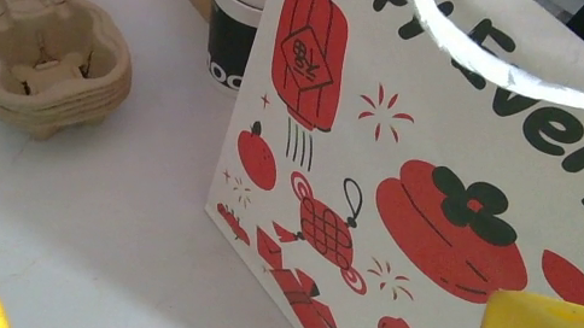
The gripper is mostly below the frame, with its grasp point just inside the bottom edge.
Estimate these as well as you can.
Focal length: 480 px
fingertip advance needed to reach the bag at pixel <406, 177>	0.081 metres.
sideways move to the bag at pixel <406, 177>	Right: 0.060 metres.
